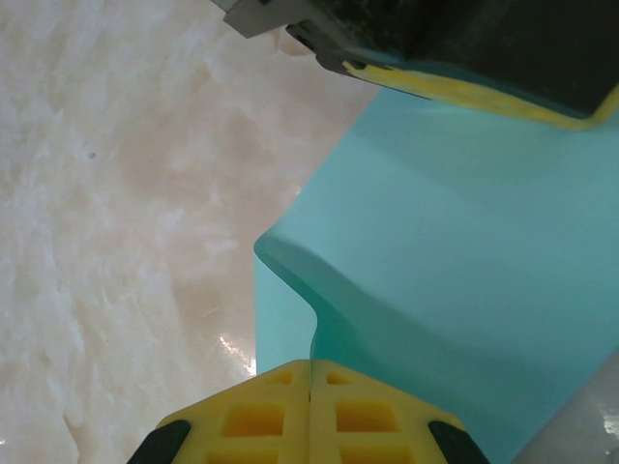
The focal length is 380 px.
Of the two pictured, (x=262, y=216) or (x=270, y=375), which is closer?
(x=270, y=375)

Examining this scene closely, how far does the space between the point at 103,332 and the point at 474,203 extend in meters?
0.155

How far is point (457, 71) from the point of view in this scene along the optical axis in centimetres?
5.6

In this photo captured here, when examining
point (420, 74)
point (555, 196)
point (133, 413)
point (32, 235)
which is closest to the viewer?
point (420, 74)

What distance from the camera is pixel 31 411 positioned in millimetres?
171

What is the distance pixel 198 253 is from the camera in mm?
149

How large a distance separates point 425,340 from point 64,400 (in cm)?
15.6

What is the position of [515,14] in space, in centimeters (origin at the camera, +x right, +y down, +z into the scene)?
(2.9, -3.1, 5.2)

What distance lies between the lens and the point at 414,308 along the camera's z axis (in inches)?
4.41

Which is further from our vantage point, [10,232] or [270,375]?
[10,232]

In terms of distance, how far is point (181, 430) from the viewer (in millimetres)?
61

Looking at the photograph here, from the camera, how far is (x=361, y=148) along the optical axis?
0.129 m

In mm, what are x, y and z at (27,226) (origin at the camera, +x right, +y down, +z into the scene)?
(-150, -5, 200)

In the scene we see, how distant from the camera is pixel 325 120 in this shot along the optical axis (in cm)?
13.7

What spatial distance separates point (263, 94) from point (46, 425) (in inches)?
6.72

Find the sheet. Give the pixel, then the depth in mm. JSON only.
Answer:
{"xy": [455, 222], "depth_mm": 112}

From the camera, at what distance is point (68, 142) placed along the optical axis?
0.200 meters

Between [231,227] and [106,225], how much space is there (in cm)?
7.0
